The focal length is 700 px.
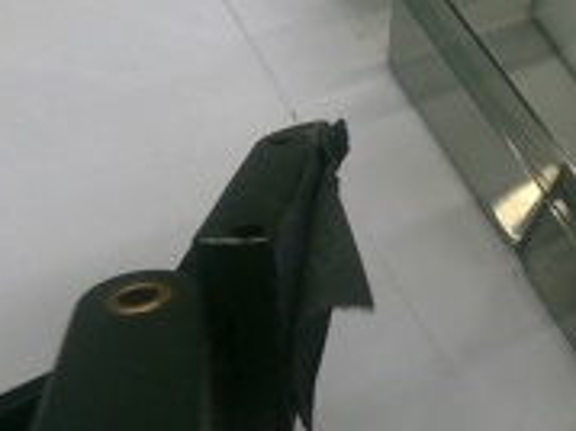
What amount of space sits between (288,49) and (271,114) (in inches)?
0.83

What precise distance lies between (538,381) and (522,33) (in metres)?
0.097

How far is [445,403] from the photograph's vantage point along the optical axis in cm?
13.9

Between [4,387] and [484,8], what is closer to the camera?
[4,387]

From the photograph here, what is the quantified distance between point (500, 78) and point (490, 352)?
0.190 feet

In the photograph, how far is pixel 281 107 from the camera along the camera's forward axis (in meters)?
0.175

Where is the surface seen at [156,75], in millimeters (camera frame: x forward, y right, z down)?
(180, -30, -34)

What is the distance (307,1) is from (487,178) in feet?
0.247

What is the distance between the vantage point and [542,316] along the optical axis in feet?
0.482

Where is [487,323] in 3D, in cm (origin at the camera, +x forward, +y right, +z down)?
(14.7, 4.3, 2.4)

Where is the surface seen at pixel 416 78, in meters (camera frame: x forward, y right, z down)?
(0.165, 0.031, -0.033)

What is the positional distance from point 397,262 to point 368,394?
30mm

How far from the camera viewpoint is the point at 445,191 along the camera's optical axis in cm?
16.3

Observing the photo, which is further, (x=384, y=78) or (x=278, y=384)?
(x=384, y=78)

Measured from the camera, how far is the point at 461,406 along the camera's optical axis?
0.454 ft

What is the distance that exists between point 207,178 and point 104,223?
23 mm

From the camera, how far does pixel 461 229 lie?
0.518 ft

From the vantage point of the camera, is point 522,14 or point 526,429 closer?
point 526,429

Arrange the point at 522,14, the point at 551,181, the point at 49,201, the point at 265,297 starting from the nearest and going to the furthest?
the point at 265,297 < the point at 551,181 < the point at 49,201 < the point at 522,14

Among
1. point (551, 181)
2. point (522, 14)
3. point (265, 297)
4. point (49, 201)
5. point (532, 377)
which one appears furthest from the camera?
point (522, 14)

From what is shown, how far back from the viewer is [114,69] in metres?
0.181

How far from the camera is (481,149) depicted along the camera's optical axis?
14.7cm

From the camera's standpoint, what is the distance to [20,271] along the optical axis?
15.6 centimetres
